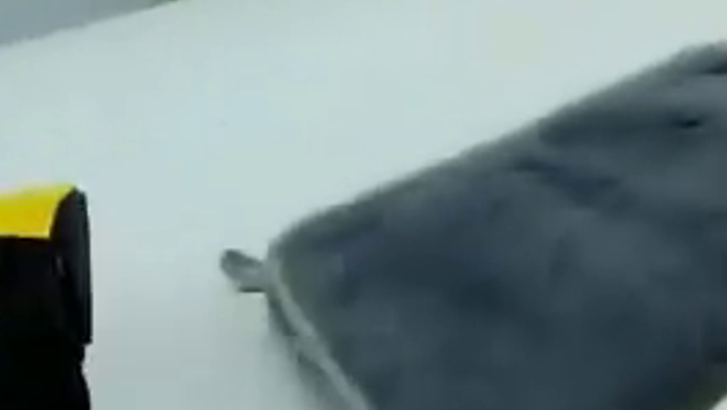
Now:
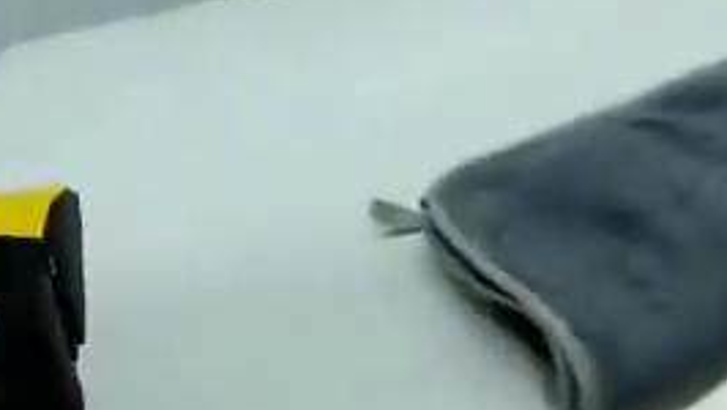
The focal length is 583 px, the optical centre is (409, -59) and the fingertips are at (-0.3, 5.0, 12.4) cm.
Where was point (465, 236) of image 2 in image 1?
[301, 309]
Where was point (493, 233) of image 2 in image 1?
[332, 307]
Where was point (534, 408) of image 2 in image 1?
out of view
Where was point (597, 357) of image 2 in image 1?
out of view
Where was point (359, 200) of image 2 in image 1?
[217, 249]
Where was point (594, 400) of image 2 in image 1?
out of view
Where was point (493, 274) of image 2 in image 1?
[323, 363]
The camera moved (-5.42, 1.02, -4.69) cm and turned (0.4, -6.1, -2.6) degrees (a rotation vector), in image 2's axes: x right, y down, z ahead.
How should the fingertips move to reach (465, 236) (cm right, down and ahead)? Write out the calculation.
In image 1: (301, 309)
Lens distortion: too large to triangulate
Depth by eye ≈ 24.7 cm
Right of the camera ≈ 2.6 cm
Down from the camera ≈ 13.8 cm
From the fingertips = (right, down, depth) - fingertips = (2.6, 13.8, 24.7) - (-0.3, 5.0, 12.4) = (2.9, 8.8, 12.3) cm
Between the fingers? no
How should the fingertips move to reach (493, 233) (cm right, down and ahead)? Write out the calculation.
In image 1: (332, 307)
Lens distortion: too large to triangulate
Depth by eye ≈ 24.6 cm
Right of the camera ≈ 3.9 cm
Down from the camera ≈ 13.7 cm
From the fingertips = (right, down, depth) - fingertips = (3.9, 13.7, 24.6) - (-0.3, 5.0, 12.4) = (4.2, 8.7, 12.2) cm
Between the fingers? no
